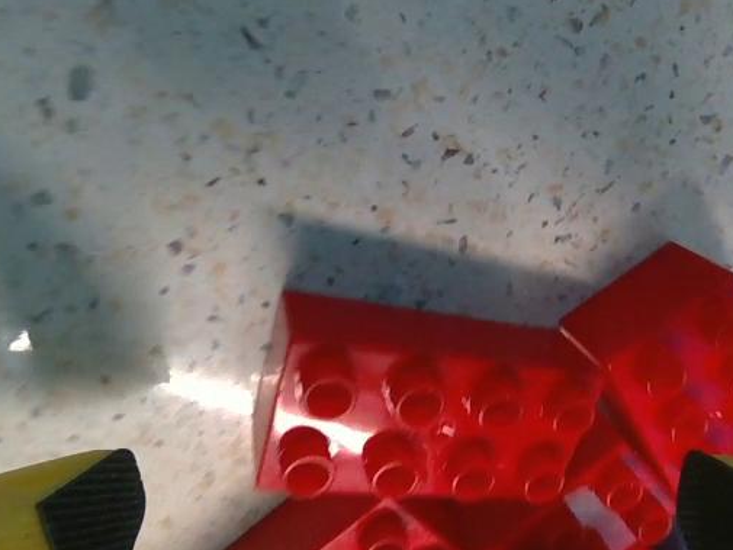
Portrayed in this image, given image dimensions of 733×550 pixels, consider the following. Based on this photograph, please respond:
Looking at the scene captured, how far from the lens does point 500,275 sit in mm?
117

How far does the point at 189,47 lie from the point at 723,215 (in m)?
0.115

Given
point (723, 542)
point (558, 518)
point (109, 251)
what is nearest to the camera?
point (723, 542)

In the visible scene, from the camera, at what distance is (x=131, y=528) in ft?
0.306

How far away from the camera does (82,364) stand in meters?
0.107

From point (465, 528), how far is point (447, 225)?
6.7cm

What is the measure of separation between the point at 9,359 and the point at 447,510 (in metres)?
0.090

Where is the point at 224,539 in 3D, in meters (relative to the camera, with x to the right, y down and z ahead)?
(-0.032, 0.060, 0.130)

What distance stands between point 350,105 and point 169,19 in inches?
1.21

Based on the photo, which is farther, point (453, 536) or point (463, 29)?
point (453, 536)

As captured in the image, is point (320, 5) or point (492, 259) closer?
point (320, 5)

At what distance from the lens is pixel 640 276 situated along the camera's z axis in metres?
0.120

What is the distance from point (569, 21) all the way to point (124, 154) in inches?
3.16

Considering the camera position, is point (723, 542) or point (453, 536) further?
point (453, 536)

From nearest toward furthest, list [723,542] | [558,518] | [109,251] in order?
1. [723,542]
2. [109,251]
3. [558,518]

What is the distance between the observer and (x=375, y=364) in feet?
0.321

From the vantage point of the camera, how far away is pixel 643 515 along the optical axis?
12.8cm

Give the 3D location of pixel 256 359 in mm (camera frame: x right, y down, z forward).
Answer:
(-22, 17, 113)

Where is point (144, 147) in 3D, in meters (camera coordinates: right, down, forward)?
(-0.036, -0.021, 0.094)

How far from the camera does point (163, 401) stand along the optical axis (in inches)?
4.44

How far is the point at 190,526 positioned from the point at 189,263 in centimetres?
6.2

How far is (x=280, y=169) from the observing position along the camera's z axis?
100 millimetres

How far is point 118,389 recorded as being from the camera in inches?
4.33
